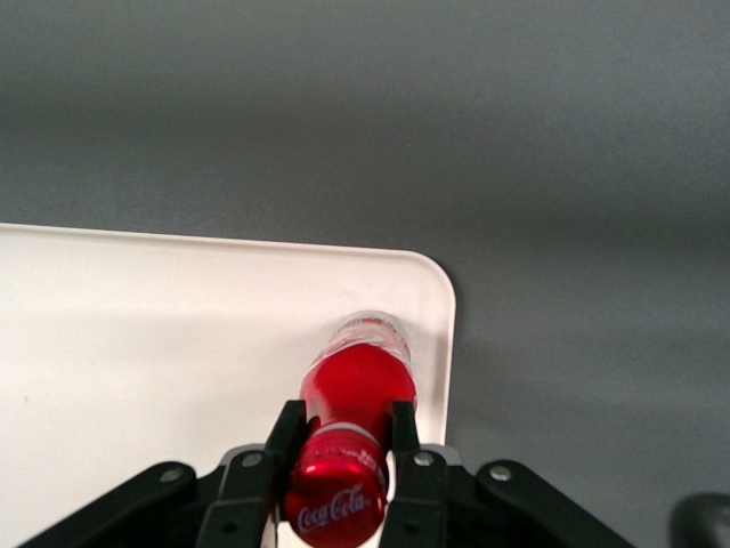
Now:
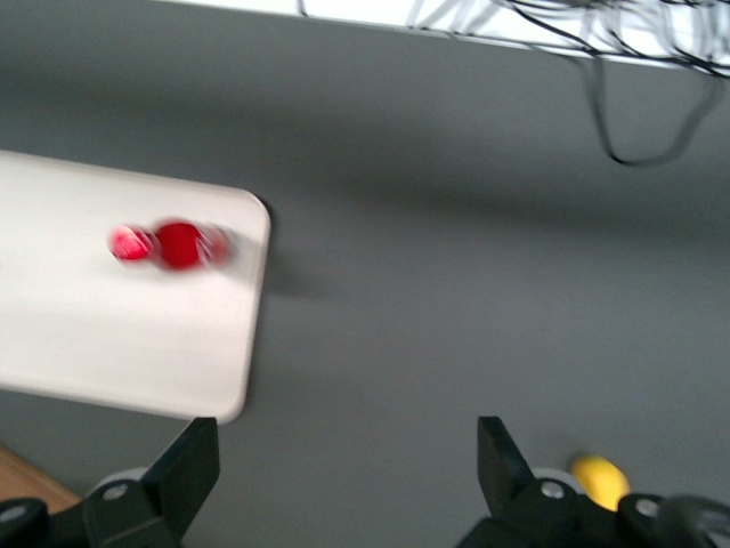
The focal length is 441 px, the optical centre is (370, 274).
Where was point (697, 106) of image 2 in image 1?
out of view
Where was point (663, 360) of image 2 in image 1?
out of view
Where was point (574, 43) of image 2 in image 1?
out of view
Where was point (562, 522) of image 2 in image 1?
on the gripper
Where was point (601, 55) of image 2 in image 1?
out of view
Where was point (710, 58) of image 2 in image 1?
out of view
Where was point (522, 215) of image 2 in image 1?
out of view
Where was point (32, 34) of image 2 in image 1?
[57, 34]
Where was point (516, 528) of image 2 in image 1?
on the gripper
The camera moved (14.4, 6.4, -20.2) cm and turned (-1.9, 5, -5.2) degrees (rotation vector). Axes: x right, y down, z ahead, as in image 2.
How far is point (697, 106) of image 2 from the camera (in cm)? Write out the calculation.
Match in image 1: out of view, so can't triangulate
Depth by eye: about 51.1 cm
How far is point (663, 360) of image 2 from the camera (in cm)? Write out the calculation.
Match in image 1: out of view, so can't triangulate
Depth by eye: about 52.0 cm
